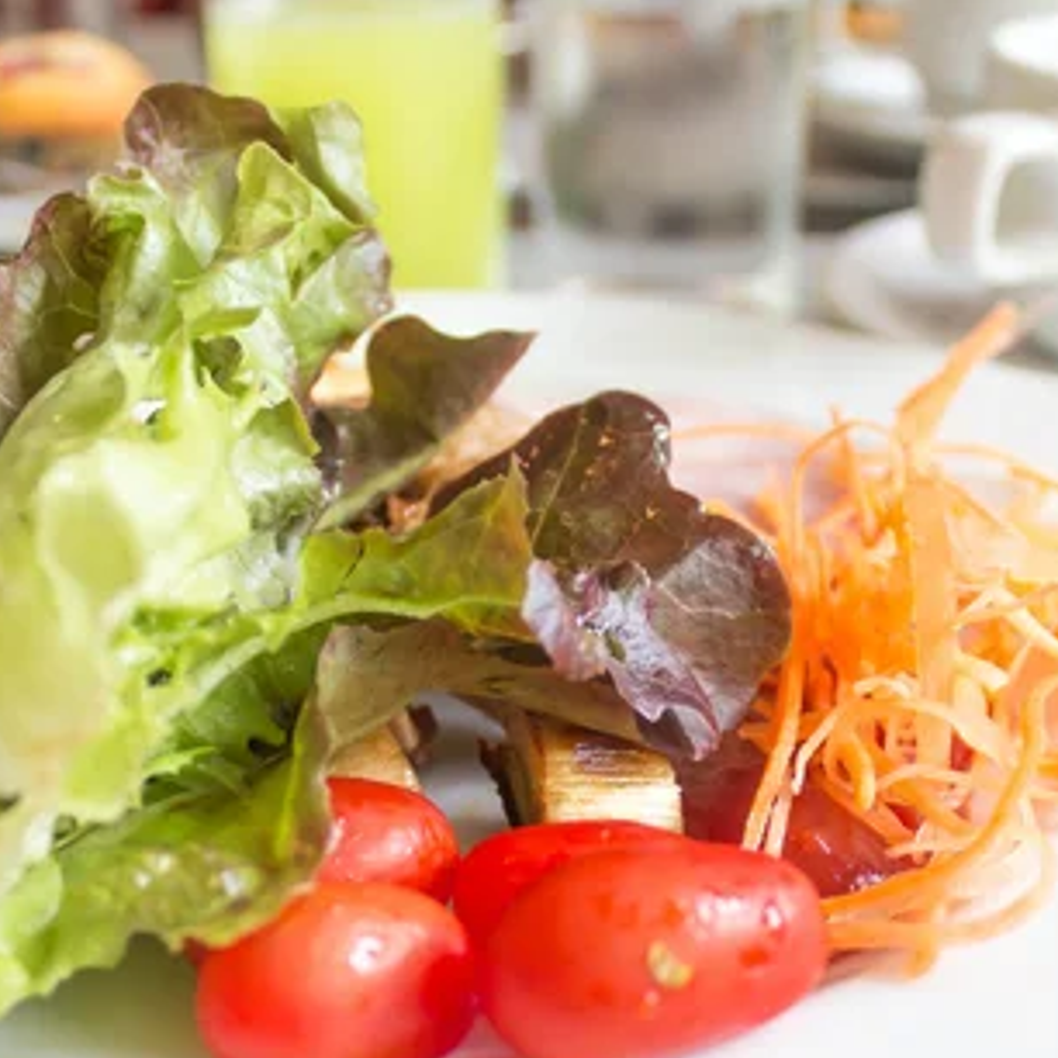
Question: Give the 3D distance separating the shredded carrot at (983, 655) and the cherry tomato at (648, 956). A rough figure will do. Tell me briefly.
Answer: Estimated: 9 cm.

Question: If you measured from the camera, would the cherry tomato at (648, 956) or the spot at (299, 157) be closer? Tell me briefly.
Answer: The cherry tomato at (648, 956) is the nearer one.

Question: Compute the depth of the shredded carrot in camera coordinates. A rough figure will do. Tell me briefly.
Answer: Maybe 35 cm.

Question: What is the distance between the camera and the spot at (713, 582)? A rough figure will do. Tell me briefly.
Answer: The spot at (713, 582) sits about 34 cm away.

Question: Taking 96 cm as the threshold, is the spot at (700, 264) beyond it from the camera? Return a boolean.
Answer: False

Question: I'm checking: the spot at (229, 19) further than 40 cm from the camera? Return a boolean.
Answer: True

